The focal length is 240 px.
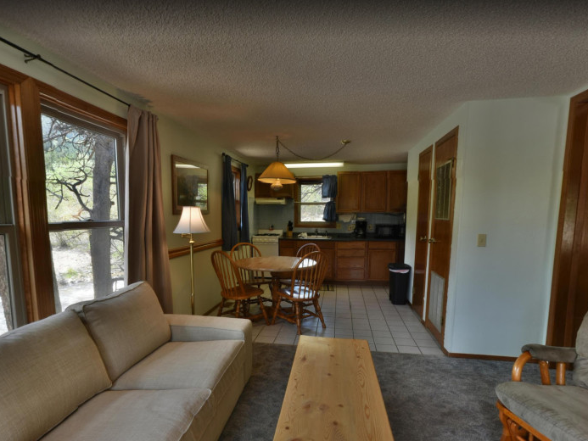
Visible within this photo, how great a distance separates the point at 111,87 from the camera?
6.41 ft

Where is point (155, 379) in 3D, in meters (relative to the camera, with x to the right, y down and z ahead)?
(-0.74, 0.86, 1.35)

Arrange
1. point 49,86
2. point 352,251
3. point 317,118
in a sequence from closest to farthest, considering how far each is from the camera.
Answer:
point 49,86
point 317,118
point 352,251

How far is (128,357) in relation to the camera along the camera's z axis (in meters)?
1.44

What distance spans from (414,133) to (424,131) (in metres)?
0.12

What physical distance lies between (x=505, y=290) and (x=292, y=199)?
3701mm

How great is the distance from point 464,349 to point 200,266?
9.89 ft

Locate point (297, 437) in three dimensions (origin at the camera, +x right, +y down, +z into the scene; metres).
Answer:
(0.02, 0.89, 0.99)

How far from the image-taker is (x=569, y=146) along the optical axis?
175cm

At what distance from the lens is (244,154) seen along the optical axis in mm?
4205

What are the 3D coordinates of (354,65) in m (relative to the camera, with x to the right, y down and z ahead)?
(0.39, -0.98, 1.49)

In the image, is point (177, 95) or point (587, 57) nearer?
point (587, 57)

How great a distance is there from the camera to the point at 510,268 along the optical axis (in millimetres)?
1976

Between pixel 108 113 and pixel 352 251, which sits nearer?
pixel 108 113

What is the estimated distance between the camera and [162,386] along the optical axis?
4.34ft

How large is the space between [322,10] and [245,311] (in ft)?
9.74

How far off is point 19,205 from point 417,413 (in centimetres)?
274

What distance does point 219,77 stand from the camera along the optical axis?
5.66 ft

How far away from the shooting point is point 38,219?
1.49 meters

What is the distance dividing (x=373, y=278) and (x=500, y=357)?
2.25 metres

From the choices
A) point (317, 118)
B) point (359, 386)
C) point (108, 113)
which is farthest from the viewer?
point (317, 118)

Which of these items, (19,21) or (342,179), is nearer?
(19,21)

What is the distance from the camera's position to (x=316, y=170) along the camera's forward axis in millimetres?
4812
